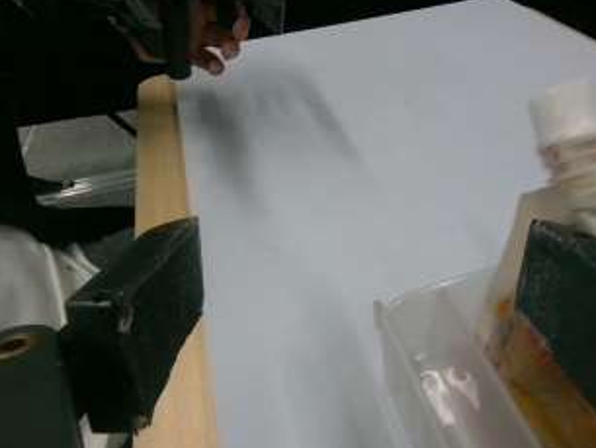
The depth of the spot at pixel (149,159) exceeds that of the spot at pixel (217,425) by 21.9 cm.
